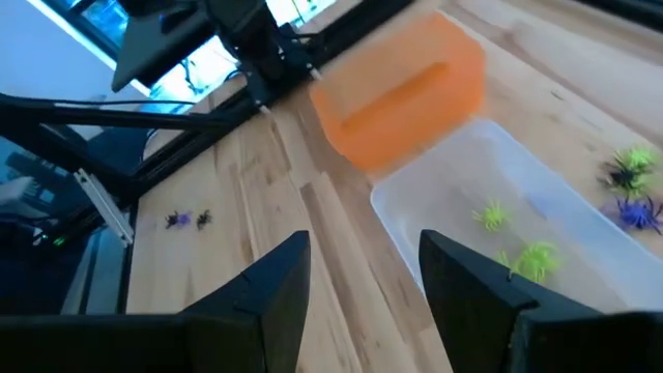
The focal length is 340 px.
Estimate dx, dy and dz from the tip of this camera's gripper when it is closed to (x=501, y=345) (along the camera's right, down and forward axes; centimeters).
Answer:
(2.0, 1.1, -4.7)

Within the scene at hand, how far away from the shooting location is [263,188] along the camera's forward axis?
1.591 feet

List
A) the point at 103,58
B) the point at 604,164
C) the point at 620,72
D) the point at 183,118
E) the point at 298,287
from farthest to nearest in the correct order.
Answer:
1. the point at 103,58
2. the point at 183,118
3. the point at 620,72
4. the point at 604,164
5. the point at 298,287

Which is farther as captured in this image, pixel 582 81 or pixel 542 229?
pixel 582 81

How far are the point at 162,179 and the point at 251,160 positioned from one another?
0.224 m

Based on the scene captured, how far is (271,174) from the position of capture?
0.494 metres

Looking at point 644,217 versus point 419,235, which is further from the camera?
point 419,235

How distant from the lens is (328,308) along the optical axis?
0.340 meters

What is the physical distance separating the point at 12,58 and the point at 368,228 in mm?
3620

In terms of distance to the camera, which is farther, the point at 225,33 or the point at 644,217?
the point at 225,33

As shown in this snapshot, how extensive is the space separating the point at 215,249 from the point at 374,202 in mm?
270

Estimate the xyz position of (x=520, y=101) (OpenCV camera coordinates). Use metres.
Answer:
(0.198, -0.093, 0.362)

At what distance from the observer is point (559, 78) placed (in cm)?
35.3

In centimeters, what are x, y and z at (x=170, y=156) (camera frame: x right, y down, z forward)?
(-32.2, -5.7, 64.3)

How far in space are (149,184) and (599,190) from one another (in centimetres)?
68.2

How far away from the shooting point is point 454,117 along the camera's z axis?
1.256ft

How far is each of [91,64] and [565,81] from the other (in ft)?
12.107

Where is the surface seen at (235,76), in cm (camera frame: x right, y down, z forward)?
(-22.0, -23.8, 72.2)

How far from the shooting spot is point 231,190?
52.1 cm

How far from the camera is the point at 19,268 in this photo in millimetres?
667

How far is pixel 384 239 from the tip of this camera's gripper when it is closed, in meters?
0.247

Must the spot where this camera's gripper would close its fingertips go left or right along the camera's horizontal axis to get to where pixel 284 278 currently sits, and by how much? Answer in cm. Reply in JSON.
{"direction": "left", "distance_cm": 2.2}

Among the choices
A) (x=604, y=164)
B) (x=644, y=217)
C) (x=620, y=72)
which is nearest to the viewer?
(x=644, y=217)

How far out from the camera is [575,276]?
0.841ft

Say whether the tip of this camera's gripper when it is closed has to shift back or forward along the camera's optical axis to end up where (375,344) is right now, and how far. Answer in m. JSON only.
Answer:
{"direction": "forward", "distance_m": 0.191}

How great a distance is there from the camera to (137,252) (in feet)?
1.811

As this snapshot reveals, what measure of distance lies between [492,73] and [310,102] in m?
0.272
